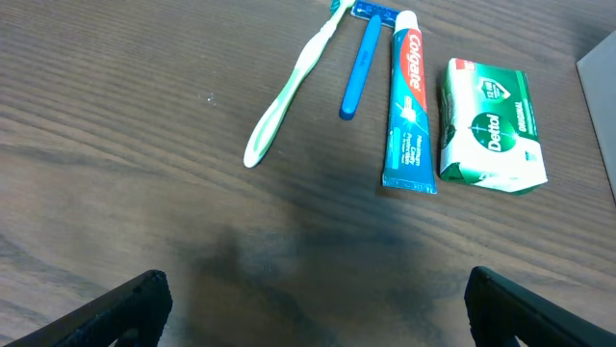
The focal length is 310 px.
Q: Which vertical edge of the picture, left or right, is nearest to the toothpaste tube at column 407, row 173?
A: right
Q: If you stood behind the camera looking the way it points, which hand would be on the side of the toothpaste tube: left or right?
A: right
